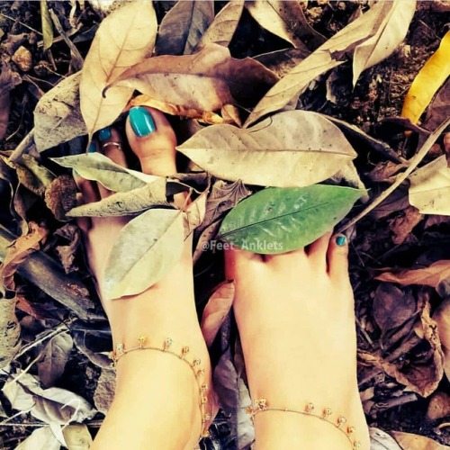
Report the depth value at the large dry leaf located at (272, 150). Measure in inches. 19.8 inches.
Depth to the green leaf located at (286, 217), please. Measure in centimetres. 52.8 centimetres.
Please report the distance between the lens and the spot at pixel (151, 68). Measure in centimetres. 51.1 centimetres.
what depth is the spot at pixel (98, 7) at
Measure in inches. 21.7 inches.
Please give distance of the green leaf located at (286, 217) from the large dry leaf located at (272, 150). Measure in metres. 0.048 metres.
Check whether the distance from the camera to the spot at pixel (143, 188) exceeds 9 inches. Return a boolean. True
